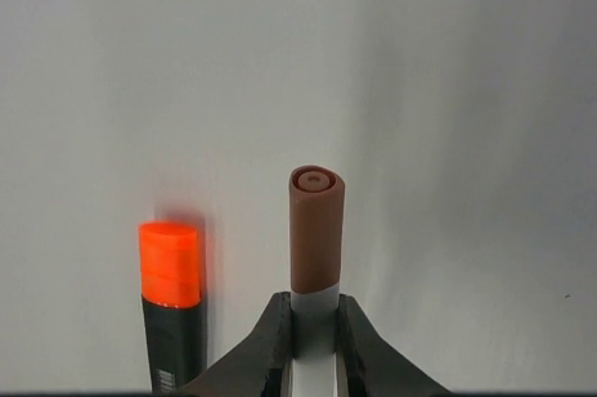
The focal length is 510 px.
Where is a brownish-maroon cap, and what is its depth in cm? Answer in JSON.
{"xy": [317, 239], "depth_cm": 12.1}
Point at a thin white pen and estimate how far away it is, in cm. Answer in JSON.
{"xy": [313, 368], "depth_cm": 14.4}
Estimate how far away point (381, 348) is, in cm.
9.8
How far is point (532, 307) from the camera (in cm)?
16.9
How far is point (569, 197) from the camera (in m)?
0.155
